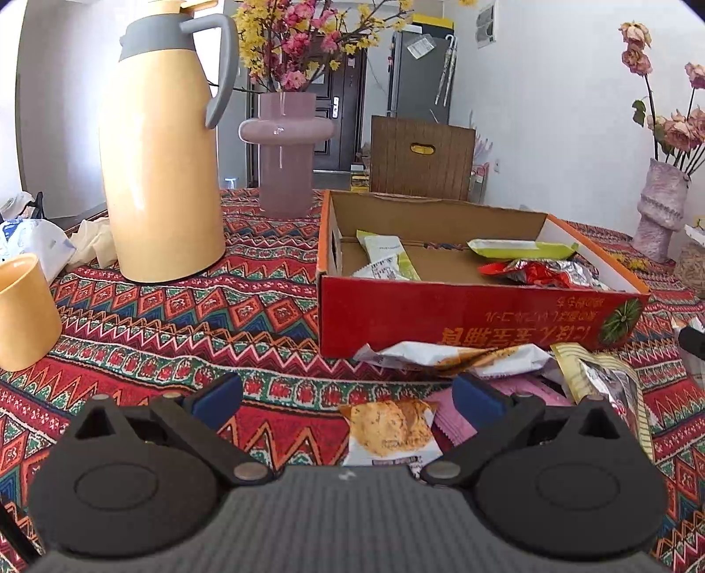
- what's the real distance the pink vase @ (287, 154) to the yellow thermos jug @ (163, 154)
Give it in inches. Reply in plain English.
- A string stretched from the pink vase @ (287, 154) to the yellow thermos jug @ (163, 154) would measure 9.0 inches.
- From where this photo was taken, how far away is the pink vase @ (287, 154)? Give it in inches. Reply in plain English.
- In this image, the depth of the pink vase @ (287, 154) is roughly 18.0 inches.
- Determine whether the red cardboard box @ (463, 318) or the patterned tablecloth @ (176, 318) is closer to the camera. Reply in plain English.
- Comparing the red cardboard box @ (463, 318) with the patterned tablecloth @ (176, 318), the nearer to the camera is the red cardboard box.
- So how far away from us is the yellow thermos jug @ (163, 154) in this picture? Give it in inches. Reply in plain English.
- The estimated depth of the yellow thermos jug @ (163, 154) from the camera is 10.1 inches.
